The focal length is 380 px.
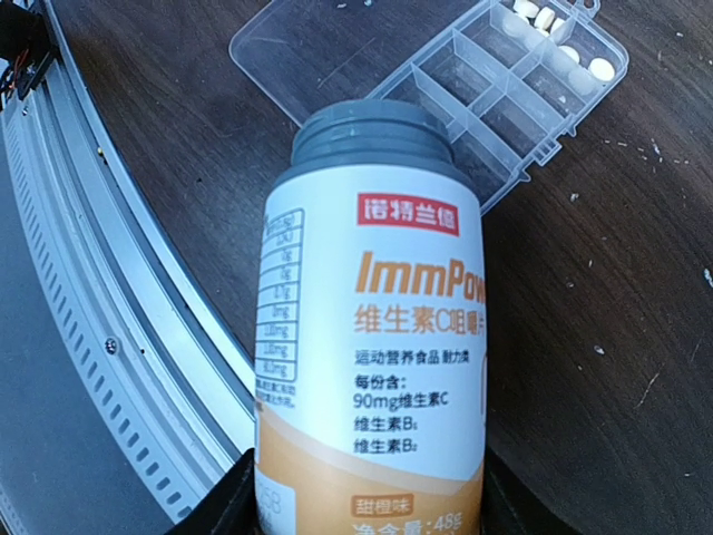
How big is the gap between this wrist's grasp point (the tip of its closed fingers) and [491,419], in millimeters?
73

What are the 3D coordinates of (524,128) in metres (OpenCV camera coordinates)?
(0.065, -0.055, 0.135)

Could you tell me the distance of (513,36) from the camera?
142mm

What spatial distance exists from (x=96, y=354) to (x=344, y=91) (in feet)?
0.719

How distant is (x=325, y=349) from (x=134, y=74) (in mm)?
259

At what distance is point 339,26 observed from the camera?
16.8 centimetres

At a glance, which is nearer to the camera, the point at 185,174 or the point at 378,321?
the point at 378,321

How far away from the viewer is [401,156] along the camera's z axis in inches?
2.74

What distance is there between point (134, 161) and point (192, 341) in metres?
0.119

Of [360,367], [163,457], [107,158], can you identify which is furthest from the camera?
[107,158]

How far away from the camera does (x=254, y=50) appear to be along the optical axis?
0.181 metres

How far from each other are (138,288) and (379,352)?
187 mm

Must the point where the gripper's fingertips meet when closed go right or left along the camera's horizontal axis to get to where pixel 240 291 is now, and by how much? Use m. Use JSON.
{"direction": "left", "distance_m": 0.060}

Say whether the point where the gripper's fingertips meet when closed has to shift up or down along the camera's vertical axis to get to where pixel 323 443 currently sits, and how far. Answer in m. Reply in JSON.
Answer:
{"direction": "up", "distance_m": 0.024}

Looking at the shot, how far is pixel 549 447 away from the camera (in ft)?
0.440

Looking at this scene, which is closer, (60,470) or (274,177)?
(274,177)

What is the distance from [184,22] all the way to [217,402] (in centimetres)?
23.9

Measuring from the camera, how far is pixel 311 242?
0.067 m

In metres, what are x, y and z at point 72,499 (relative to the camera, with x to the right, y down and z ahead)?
(-0.245, 0.199, 0.211)

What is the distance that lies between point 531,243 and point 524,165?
0.104 feet

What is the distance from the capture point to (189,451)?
0.178 meters

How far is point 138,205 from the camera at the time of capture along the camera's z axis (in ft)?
0.646

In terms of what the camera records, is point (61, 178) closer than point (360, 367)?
No

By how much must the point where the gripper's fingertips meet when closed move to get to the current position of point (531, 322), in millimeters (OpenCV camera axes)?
(66, -31, 48)

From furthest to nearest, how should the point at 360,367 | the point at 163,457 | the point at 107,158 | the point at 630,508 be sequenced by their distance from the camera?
the point at 107,158, the point at 163,457, the point at 630,508, the point at 360,367

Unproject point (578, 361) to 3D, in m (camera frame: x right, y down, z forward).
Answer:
(0.089, 0.039, 0.134)

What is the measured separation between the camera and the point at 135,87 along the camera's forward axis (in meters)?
0.207
